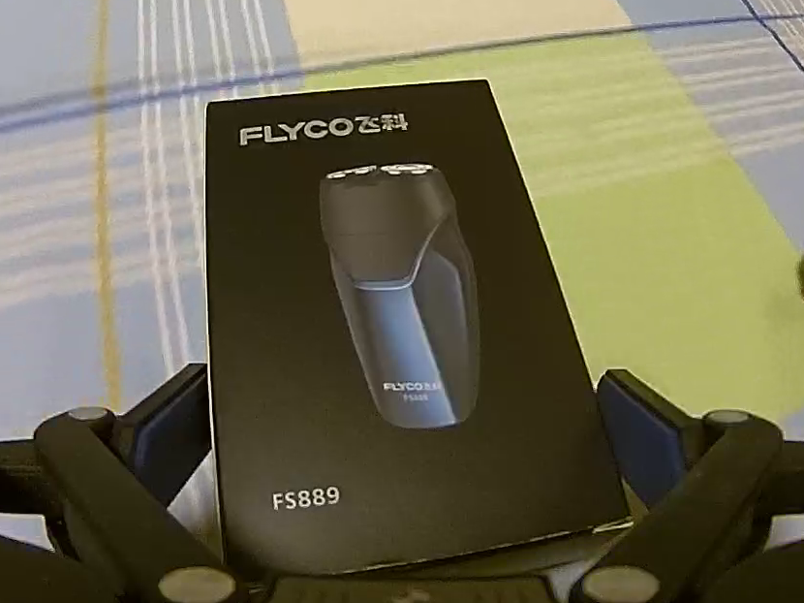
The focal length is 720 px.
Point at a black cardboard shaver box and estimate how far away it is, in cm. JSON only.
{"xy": [405, 401], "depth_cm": 13.5}
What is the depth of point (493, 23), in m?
0.289
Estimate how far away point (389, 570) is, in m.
0.117
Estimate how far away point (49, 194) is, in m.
0.217
